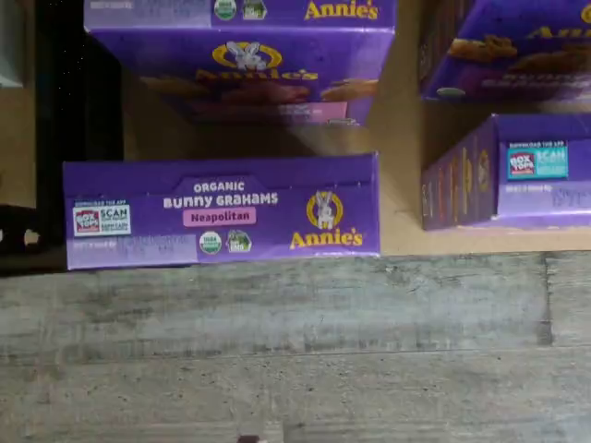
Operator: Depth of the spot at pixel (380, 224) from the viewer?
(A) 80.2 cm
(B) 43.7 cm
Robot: B
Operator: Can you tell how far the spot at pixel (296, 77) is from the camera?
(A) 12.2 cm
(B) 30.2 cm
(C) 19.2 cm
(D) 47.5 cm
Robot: B
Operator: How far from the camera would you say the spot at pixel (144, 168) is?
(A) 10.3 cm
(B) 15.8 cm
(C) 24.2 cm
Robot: C
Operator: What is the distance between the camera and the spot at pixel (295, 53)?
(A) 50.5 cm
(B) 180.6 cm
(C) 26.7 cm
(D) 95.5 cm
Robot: C
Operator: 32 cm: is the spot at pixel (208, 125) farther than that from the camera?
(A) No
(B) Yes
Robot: B
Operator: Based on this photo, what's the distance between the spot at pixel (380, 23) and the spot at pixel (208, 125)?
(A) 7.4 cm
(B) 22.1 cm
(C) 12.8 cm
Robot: B
